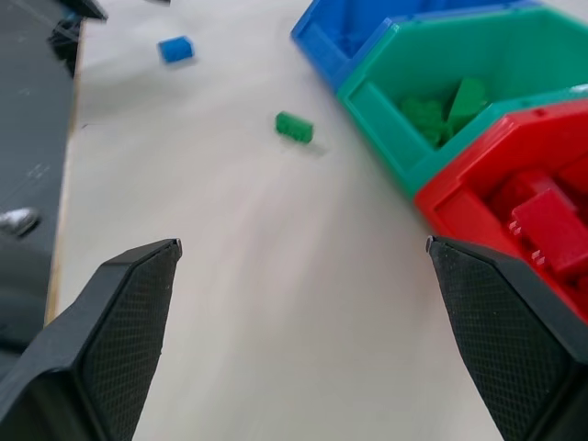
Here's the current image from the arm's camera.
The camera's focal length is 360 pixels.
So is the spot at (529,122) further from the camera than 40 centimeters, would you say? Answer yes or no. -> No.
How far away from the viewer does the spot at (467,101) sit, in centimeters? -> About 27.3 centimeters.
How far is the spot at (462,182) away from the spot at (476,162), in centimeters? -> About 1.3 centimeters apart.
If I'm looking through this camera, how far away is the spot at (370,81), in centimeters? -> I'd estimate 27.4 centimeters.
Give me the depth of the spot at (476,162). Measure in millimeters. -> The camera is 195 millimeters from the spot at (476,162).
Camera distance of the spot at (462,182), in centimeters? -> 20.0 centimeters, roughly.
